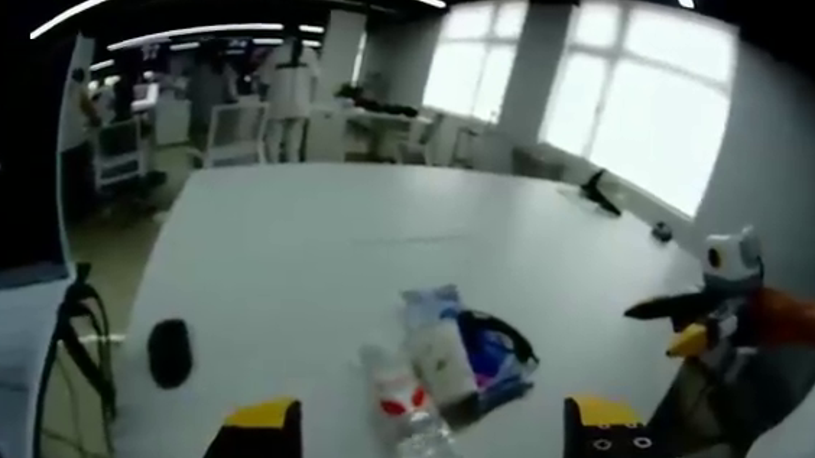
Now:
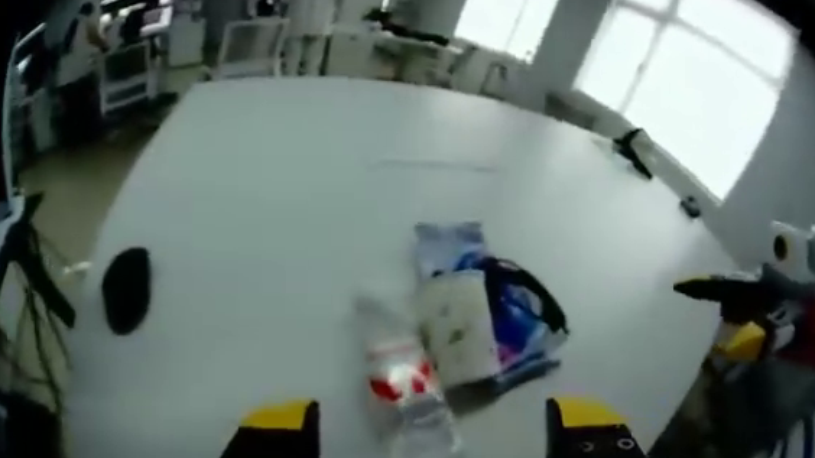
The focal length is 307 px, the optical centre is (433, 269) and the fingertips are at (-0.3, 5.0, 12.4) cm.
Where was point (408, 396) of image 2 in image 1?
[409, 411]
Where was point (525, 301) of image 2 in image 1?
[499, 341]
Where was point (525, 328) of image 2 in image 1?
[497, 359]
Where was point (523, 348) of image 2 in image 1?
[496, 374]
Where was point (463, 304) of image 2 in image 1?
[442, 342]
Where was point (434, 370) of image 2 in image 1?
[428, 393]
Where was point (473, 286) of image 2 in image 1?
[448, 330]
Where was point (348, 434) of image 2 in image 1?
[360, 449]
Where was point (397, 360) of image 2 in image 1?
[398, 386]
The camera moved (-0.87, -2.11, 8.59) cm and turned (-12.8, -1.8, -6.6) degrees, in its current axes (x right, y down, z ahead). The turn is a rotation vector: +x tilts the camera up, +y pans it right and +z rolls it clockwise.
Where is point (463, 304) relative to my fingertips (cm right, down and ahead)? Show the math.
In image 1: (442, 342)
Lens distortion: too large to triangulate
Estimated depth: about 22.9 cm
Right of the camera = (x - centre x) * depth / focal length = (463 - 433) * 22.9 / 307 = 2.2 cm
Down from the camera = (y - centre y) * depth / focal length = (304 - 269) * 22.9 / 307 = 2.6 cm
From the fingertips = (right, down, depth) - fingertips = (2.2, 2.6, 22.9) - (-0.3, 5.0, 12.4) = (2.5, -2.4, 10.5) cm
If I closed now, would that point be between the fingertips? no
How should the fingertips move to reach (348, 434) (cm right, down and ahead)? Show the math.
In image 1: (360, 449)
Lens distortion: too large to triangulate
Estimated depth: about 21.0 cm
Right of the camera: about -6.6 cm
Down from the camera: about 13.0 cm
From the fingertips = (right, down, depth) - fingertips = (-6.6, 13.0, 21.0) - (-0.3, 5.0, 12.4) = (-6.3, 8.0, 8.6) cm
If I closed now, would that point be between the fingertips? no
